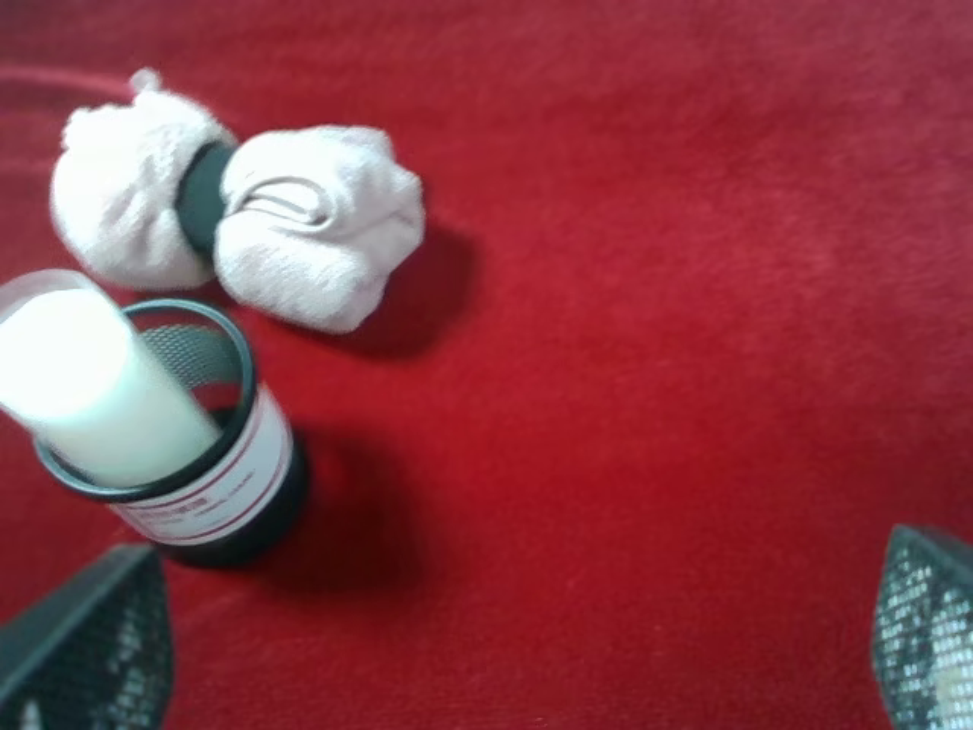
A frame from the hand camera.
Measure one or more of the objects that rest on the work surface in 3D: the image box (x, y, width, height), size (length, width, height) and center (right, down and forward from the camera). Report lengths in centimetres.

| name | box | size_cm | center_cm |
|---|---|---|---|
| rolled white towel | [214, 126, 210, 207] | [11.4, 8.0, 8.7] | [-7.7, -7.5, 46.2] |

